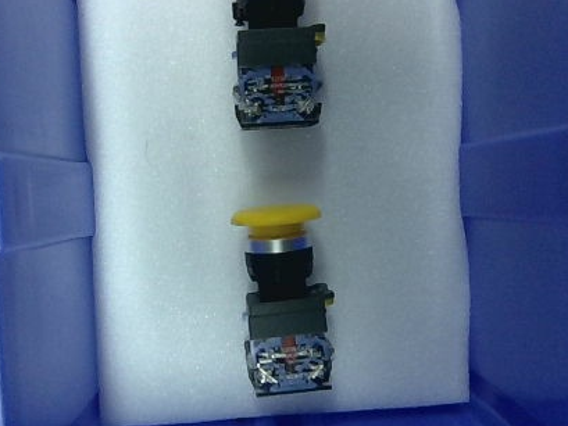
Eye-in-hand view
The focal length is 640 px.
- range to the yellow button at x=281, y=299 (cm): 26.9
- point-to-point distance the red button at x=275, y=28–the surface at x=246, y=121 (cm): 3.9
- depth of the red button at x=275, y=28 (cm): 26.4
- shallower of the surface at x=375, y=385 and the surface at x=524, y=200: surface at x=524, y=200
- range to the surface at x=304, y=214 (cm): 26.5
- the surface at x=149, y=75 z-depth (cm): 29.1
